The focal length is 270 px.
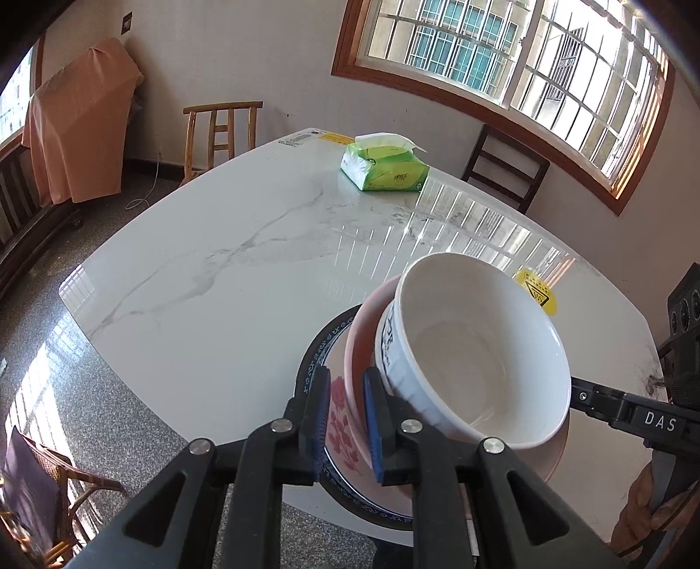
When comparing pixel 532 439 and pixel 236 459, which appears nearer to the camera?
pixel 236 459

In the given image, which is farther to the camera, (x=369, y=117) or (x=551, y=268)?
(x=369, y=117)

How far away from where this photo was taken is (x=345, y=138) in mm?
614

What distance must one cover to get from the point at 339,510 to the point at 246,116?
1.523 metres

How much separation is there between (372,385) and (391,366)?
1.0cm

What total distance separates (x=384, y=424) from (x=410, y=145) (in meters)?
0.488

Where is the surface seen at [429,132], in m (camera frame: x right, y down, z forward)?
(0.363, -0.729, 0.945)

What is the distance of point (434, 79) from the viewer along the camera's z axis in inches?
32.94

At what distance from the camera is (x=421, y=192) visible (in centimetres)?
47.5

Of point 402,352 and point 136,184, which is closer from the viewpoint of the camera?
point 402,352

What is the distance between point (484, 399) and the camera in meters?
0.143

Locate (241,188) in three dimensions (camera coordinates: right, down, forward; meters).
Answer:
(-0.164, -0.180, 0.376)

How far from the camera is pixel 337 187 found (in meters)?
0.423

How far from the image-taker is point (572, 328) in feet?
1.079

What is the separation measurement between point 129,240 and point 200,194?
0.134 meters

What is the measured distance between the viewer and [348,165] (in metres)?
0.438

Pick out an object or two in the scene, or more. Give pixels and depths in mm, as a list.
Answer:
- pink plate (360, 332): 126 mm
- marble table (218, 272): 266 mm
- green tissue pack (385, 168): 402 mm
- white bowl (473, 363): 151 mm

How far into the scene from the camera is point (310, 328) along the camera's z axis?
247mm
